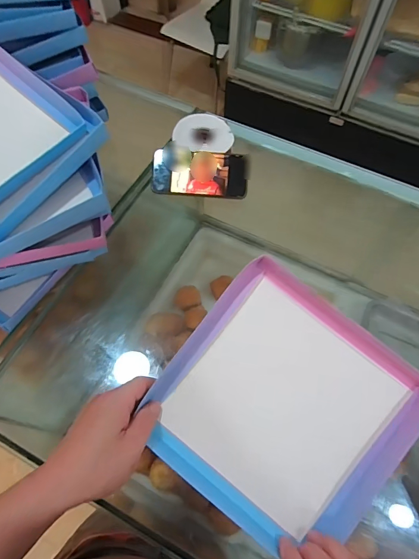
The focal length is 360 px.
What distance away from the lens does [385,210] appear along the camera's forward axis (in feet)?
4.558

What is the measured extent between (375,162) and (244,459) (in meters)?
1.742

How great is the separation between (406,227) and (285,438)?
1190 millimetres

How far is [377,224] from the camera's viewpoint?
4.644ft

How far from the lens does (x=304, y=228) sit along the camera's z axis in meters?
1.579

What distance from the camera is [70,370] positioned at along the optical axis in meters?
0.781

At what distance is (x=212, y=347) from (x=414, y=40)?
5.206ft

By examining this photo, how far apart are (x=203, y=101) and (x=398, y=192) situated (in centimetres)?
196.0

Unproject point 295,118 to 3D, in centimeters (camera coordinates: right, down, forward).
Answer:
(42.2, -78.5, 179.7)

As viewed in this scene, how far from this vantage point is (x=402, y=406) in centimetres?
37.1

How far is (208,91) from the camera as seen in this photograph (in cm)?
230.6

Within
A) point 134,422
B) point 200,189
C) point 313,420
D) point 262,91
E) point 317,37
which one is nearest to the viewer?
point 134,422

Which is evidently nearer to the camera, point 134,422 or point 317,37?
point 134,422

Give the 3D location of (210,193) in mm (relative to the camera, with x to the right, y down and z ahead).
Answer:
(2, -143, 612)

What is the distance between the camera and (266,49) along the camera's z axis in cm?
179.2

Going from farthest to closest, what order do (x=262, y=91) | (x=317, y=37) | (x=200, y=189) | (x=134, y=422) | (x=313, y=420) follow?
1. (x=262, y=91)
2. (x=317, y=37)
3. (x=200, y=189)
4. (x=313, y=420)
5. (x=134, y=422)

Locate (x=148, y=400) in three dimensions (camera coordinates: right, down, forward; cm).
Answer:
(-6.3, 12.4, 36.9)

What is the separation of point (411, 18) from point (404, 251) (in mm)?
835

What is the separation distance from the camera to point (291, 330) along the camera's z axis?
0.406 m

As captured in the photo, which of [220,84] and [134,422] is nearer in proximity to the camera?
[134,422]

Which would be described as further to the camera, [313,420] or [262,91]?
[262,91]

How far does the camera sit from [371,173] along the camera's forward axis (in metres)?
0.641

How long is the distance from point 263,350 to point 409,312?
58.6cm
